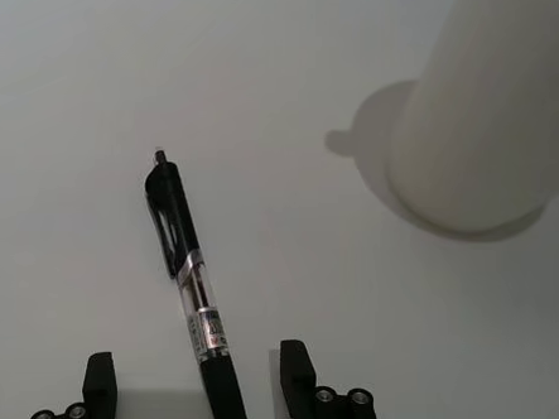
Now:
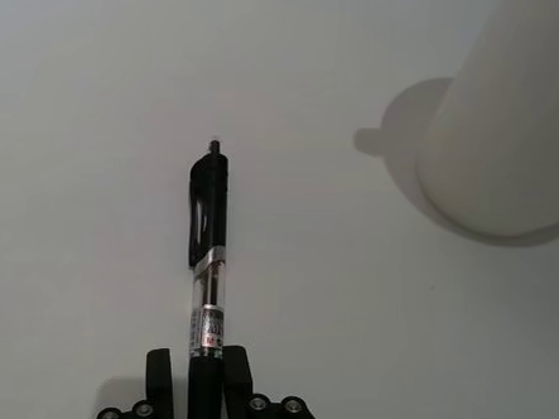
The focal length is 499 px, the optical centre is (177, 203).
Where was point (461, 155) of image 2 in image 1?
[425, 154]
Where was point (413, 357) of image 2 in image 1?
[386, 350]
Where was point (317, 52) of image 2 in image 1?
[289, 59]
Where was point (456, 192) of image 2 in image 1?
[423, 190]
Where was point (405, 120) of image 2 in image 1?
[375, 123]
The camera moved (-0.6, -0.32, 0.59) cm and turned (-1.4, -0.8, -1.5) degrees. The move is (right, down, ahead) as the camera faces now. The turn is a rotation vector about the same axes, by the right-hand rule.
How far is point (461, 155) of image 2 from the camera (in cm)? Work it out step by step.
In image 1: (425, 154)
Lens distortion: small
With the camera's turn undone = (425, 154) rotated by (1.4, 0.8, 1.5) degrees = (436, 148)
Parallax in x = 436 - 461 = -25 px
Pixels from centre = 436 - 177 = 259 px
Depth = (focal length × move right - pixels from centre × move ahead) / parallax = (499 × (-0.6) - 259 × 0.59) / (-25) = (-299.4 - 152.81) / (-25) = -452.21 / (-25) = 18.1 cm
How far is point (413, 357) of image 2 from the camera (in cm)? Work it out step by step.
In image 1: (386, 350)
Lens distortion: small
With the camera's turn undone = (386, 350) rotated by (1.4, 0.8, 1.5) degrees = (389, 343)
Parallax in x = 389 - 413 = -24 px
Pixels from centre = 389 - 177 = 212 px
Depth = (focal length × move right - pixels from centre × move ahead) / parallax = (499 × (-0.6) - 212 × 0.59) / (-24) = (-299.4 - 125.08) / (-24) = -424.48 / (-24) = 17.7 cm
